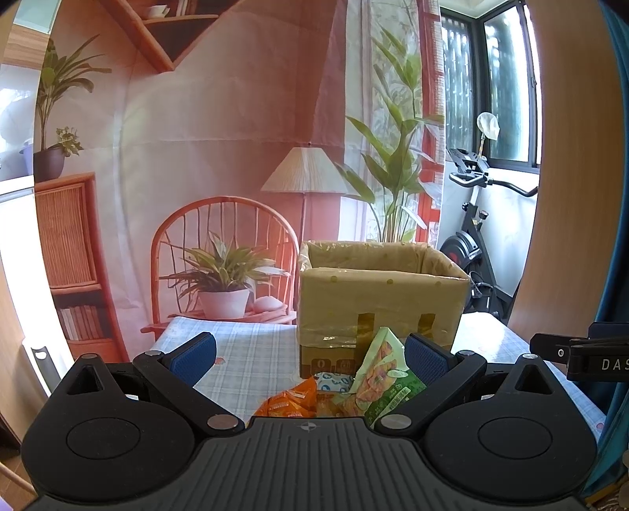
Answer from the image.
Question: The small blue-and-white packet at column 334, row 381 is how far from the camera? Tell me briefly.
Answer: Maybe 47.6 cm.

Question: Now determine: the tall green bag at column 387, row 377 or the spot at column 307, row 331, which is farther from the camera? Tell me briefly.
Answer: I think the spot at column 307, row 331.

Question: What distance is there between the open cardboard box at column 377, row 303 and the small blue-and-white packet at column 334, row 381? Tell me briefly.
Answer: I'd say 15.5 cm.

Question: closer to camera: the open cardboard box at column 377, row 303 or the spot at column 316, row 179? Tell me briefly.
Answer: Pretty sure it's the open cardboard box at column 377, row 303.

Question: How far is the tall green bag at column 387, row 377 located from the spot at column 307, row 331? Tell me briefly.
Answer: roughly 18.7 cm

